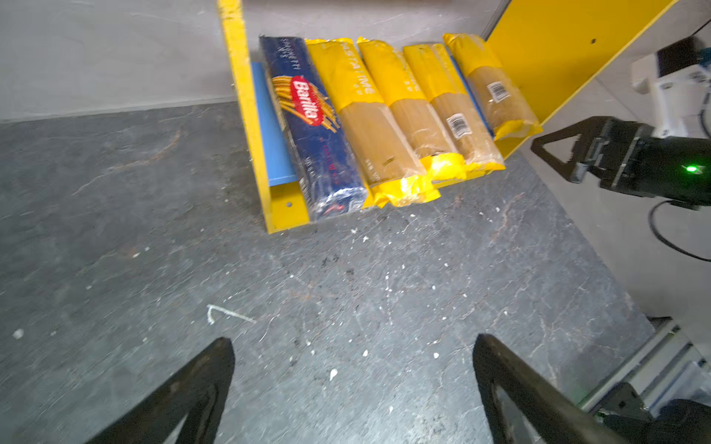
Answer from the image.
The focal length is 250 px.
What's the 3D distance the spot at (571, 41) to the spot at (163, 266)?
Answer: 27.5in
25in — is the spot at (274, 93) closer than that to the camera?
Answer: Yes
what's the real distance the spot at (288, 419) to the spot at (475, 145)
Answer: 16.2in
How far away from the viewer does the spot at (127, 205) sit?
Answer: 15.1in
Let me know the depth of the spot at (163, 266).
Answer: 14.0in
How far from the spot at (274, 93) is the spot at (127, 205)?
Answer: 11.4in
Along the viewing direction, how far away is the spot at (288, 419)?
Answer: 12.1in
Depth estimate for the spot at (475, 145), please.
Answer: 13.5in
